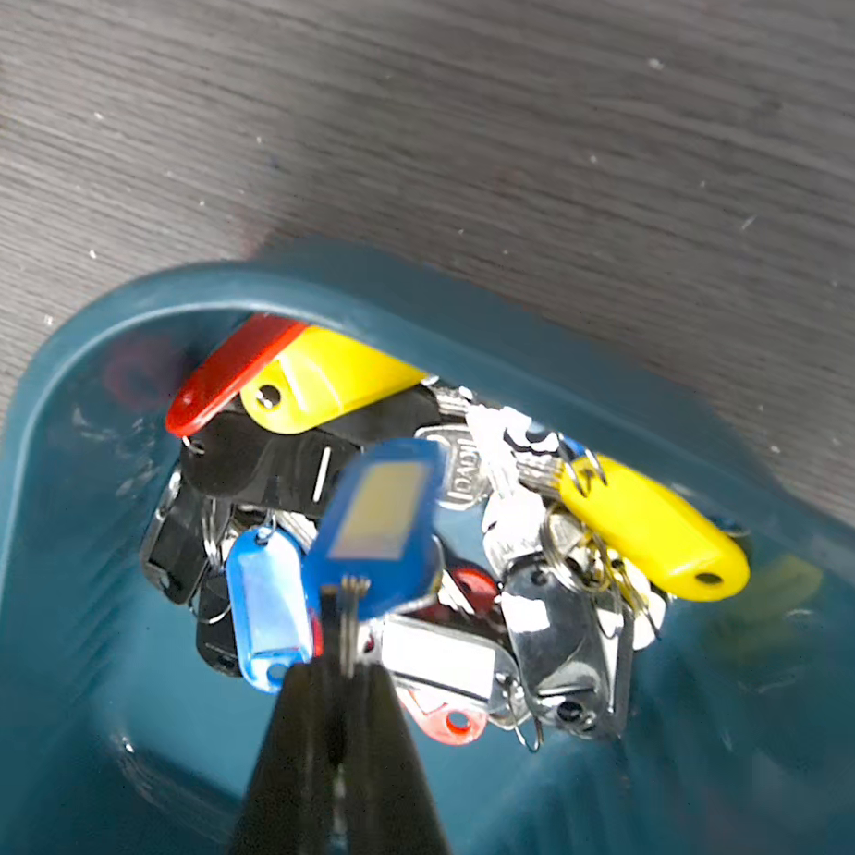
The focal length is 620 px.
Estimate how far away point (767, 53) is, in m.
0.12
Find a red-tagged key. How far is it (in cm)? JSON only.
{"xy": [219, 367], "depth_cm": 12.9}
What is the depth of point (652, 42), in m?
0.12
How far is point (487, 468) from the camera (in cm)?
14.9
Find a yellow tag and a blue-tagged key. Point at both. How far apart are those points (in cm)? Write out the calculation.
Yellow tag: at (644, 521), depth ≈ 13.7 cm
Blue-tagged key: at (262, 617), depth ≈ 15.6 cm
Offset in the image plane ≈ 9.1 cm
Depth offset = 15.6 − 13.7 = 1.9 cm
Straight-line distance = √(offset in the image plane² + depth offset²) = √(9.1² + 1.9²) = 9.3 cm
